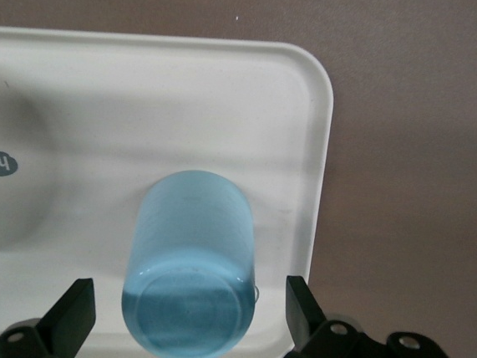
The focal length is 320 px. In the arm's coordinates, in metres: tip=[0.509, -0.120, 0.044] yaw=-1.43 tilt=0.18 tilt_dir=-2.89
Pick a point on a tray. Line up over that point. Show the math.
Tray: at (98, 115)
Spot straight below the gripper: (192, 283)
Offset right in the picture ~ -0.054 m
Offset up in the picture ~ 0.080 m
Picture right, in the arm's axes = (cos(yaw), sin(yaw)) = (cos(-1.43), sin(-1.43)) = (0.140, -0.990)
Picture up, in the arm's axes = (-sin(yaw), cos(yaw)) = (0.990, 0.140)
Move = offset right * picture right + offset up * picture up = -0.054 * (0.140, -0.990) + 0.080 * (0.990, 0.140) = (0.072, 0.065) m
Goal = tip + move = (0.509, -0.120) + (0.072, 0.065) = (0.581, -0.055) m
Length of the move = sqrt(0.072**2 + 0.065**2) = 0.097 m
Lined up already (within 0.02 m)? 0.097 >= 0.02, so no
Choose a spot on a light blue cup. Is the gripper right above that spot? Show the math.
Light blue cup: at (188, 293)
Spot straight below the gripper: (192, 283)
Offset right in the picture ~ 0.001 m
Offset up in the picture ~ 0.020 m, ignoring height (the point only appears below the landing spot because of the viewpoint)
Picture right, in the arm's axes = (cos(yaw), sin(yaw)) = (cos(-1.43), sin(-1.43)) = (0.140, -0.990)
Picture up, in the arm's axes = (-sin(yaw), cos(yaw)) = (0.990, 0.140)
Move = offset right * picture right + offset up * picture up = 0.001 * (0.140, -0.990) + 0.020 * (0.990, 0.140) = (0.020, 0.002) m
Goal = tip + move = (0.509, -0.120) + (0.020, 0.002) = (0.529, -0.118) m
Length of the move = sqrt(0.020**2 + 0.002**2) = 0.02010 m
Lined up (within 0.02 m)? 0.02010 >= 0.02, so no
